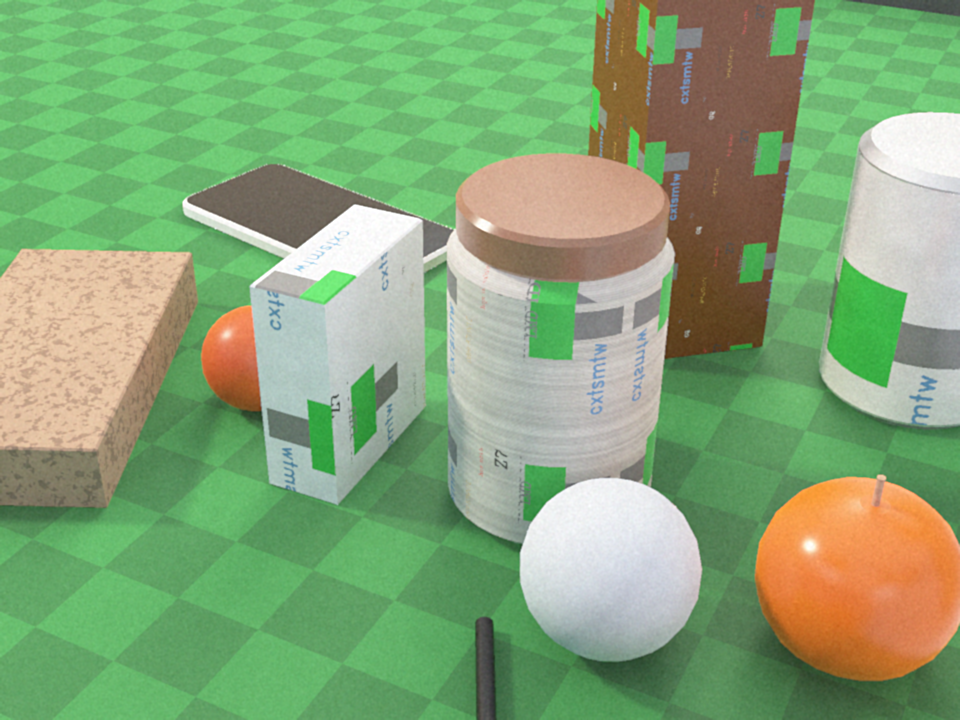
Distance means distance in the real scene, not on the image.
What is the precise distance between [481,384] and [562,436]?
3.2cm

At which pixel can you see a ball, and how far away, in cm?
(610, 569), 36.7 cm

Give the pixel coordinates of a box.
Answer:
[341, 350]

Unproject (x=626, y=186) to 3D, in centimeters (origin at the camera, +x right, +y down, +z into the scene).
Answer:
(4.8, -5.7, 41.2)

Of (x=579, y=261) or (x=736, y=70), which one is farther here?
(x=736, y=70)

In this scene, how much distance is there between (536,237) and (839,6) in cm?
72.6

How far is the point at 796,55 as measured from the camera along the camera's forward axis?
19.27 inches

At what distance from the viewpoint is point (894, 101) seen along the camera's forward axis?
0.826 metres

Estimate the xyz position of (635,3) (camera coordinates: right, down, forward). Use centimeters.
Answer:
(6.0, -13.8, 48.7)

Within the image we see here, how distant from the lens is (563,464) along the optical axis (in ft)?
1.373

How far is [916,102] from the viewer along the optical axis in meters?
0.825

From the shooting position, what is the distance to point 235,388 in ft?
1.620

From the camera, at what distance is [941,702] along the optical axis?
0.386 meters

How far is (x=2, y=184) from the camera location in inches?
27.69

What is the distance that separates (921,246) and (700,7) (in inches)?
4.78

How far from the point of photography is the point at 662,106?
487mm

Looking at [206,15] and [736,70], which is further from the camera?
[206,15]

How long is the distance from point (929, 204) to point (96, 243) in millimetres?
406

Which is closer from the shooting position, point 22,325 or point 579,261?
point 579,261
